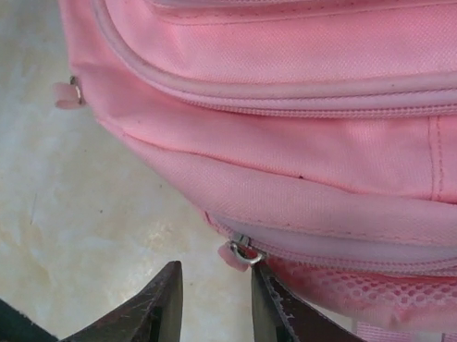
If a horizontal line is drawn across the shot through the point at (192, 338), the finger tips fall above it.
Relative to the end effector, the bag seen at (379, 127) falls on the right.
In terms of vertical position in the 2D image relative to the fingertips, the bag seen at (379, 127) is further up.
